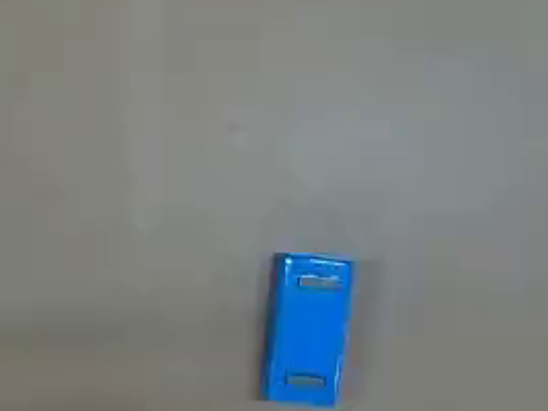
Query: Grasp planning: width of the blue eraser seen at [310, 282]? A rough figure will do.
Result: Approximately 6 cm.
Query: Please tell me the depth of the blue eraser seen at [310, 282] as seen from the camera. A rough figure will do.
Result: Approximately 57 cm.
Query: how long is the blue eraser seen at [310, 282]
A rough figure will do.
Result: Approximately 11 cm.
